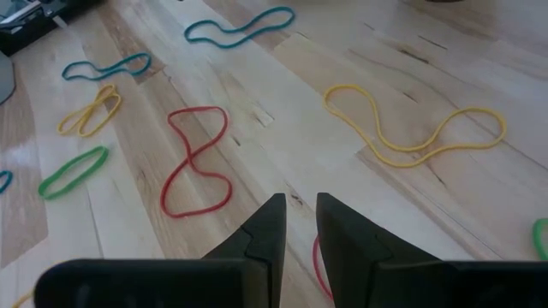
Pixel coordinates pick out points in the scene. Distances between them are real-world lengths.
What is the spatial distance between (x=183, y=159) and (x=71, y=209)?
0.11m

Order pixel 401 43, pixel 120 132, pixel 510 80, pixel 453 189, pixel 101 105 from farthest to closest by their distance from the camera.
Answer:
pixel 101 105, pixel 120 132, pixel 401 43, pixel 510 80, pixel 453 189

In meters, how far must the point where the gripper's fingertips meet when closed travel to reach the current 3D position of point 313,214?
0.08

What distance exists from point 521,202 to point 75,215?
1.087ft

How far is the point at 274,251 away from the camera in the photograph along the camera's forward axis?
0.209ft

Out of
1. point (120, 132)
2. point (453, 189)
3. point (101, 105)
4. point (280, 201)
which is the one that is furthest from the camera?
point (101, 105)

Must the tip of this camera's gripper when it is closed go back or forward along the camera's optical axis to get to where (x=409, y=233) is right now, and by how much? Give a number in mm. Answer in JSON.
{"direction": "forward", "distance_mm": 56}

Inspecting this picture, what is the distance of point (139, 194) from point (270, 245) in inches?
8.11

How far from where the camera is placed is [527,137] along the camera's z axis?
6.84 inches

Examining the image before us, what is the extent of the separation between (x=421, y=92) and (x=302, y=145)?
0.10 meters

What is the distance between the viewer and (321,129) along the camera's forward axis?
0.22 meters

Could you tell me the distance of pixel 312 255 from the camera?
174 millimetres

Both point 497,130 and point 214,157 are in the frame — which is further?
point 214,157

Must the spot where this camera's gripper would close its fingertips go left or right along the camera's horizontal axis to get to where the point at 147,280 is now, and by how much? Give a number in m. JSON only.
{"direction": "left", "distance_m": 0.027}

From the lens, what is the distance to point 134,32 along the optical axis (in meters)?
0.39

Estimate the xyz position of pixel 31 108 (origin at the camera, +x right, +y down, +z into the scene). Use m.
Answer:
(-0.317, -0.062, 0.356)

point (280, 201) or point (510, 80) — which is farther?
point (510, 80)

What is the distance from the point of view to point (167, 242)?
0.21 m

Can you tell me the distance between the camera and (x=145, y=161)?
0.834 feet

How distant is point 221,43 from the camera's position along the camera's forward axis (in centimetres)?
31.5

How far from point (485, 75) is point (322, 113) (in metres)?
0.12

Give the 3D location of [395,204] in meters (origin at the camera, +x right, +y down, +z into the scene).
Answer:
(0.076, 0.031, 0.176)

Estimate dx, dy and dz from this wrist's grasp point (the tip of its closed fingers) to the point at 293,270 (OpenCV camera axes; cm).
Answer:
(0.1, 5.3, 6.3)

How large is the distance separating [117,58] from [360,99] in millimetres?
319

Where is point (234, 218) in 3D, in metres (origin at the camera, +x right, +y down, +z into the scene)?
(-0.030, 0.045, 0.201)

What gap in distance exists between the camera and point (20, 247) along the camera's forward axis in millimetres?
242

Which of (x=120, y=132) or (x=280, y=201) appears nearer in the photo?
(x=280, y=201)
